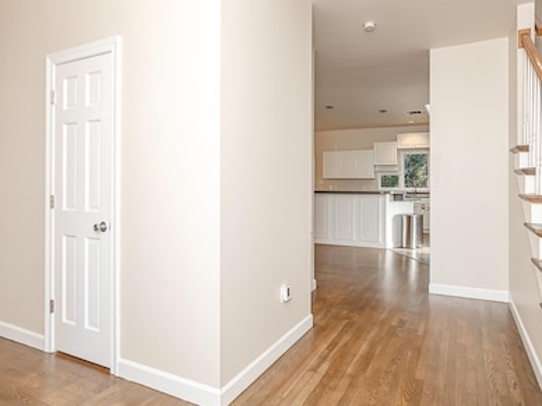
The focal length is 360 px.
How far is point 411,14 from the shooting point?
3.00 meters

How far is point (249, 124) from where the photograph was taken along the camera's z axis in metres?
2.21

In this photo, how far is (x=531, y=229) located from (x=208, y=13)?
220 cm

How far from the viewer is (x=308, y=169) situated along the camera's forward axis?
9.89ft

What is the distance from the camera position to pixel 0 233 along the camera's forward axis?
121 inches

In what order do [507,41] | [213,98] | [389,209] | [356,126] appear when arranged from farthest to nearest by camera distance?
1. [356,126]
2. [389,209]
3. [507,41]
4. [213,98]

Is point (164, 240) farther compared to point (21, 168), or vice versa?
point (21, 168)

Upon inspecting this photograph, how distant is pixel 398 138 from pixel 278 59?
6.42 metres

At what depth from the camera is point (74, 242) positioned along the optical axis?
8.51 ft

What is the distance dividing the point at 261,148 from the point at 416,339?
1.89 meters

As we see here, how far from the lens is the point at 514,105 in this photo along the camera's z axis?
121 inches

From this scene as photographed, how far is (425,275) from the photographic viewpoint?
471 centimetres

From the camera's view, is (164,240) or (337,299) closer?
(164,240)

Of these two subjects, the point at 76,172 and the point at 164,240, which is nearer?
the point at 164,240

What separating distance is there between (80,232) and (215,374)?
4.37 ft

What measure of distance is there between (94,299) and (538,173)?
2.98m

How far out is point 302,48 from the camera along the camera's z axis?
2.79 m

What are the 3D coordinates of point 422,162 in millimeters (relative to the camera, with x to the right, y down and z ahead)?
(3728, -1007, 8458)

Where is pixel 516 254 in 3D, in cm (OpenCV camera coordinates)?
(218, 45, 303)

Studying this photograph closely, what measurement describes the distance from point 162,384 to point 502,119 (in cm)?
373

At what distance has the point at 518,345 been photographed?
101 inches

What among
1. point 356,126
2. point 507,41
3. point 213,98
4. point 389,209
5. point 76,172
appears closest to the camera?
point 213,98

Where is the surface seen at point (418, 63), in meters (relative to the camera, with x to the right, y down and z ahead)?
(1.84, -1.74, 4.25)
